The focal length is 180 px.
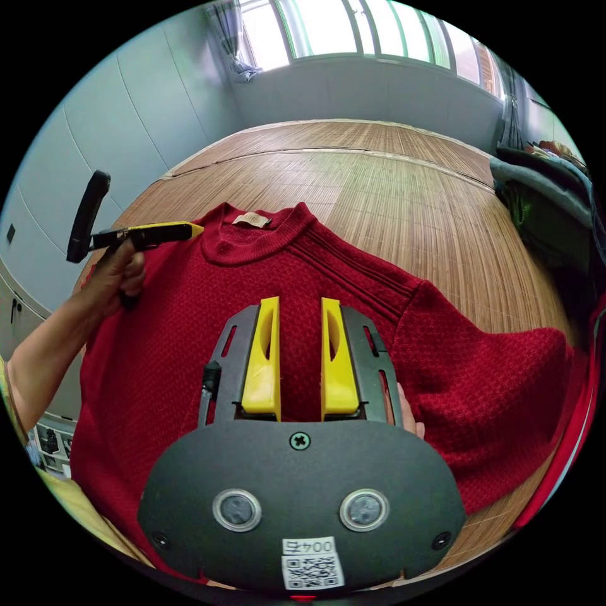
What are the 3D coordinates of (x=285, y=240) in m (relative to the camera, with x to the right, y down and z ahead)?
(-0.023, -0.080, 0.195)

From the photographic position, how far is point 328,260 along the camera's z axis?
0.579 feet

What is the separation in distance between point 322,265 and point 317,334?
7.1 cm

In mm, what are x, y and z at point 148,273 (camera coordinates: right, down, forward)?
(-276, -65, 235)

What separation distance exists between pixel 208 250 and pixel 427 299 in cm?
26.8

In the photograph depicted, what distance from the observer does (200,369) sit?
0.153 meters

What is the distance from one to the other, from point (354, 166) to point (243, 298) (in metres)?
0.332

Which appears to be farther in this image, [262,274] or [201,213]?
[201,213]

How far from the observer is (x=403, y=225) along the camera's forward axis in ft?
0.629

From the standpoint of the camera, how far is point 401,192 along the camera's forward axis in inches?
8.77

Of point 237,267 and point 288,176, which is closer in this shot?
point 237,267

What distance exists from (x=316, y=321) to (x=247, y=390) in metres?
0.096

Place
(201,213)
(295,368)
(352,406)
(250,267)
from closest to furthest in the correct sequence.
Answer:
1. (352,406)
2. (295,368)
3. (250,267)
4. (201,213)

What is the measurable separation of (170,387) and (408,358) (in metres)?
0.236

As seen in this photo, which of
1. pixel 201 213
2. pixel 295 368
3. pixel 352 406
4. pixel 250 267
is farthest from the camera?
pixel 201 213

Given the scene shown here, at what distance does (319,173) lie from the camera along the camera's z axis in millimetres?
274

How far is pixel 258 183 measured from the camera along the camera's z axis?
29.5 centimetres

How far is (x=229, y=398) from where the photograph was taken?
0.062m

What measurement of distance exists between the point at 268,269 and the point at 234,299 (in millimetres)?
49

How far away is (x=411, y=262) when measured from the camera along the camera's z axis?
0.168 meters

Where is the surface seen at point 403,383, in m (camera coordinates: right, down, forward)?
(0.077, 0.057, 0.118)

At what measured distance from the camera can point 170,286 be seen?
20.8cm

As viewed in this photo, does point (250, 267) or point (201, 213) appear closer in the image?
point (250, 267)
